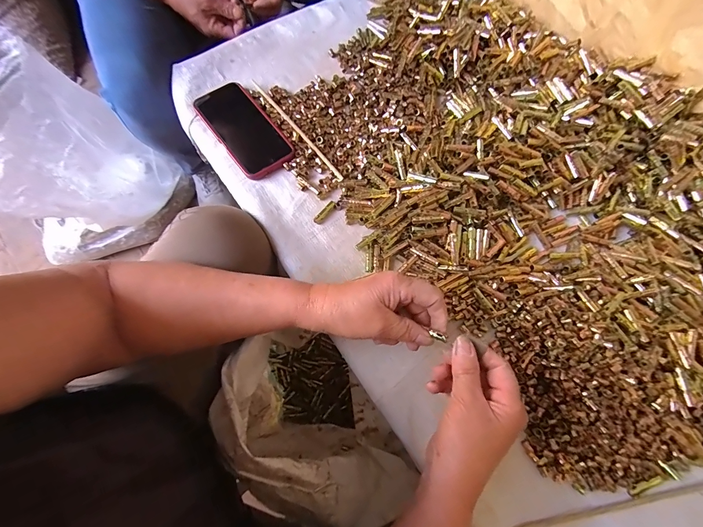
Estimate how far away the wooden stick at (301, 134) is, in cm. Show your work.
Edge pixels: (252, 82), (342, 180)
Physical span: about 20.0 cm
Span in pixels = sqrt((342 - 252)^2 + (180 - 82)^2) = 133 px
Focal length: about 330 px
Distance from the camera = focal length * physical span / span in pixels = 330 * 20.0 / 133 = 49.6 cm
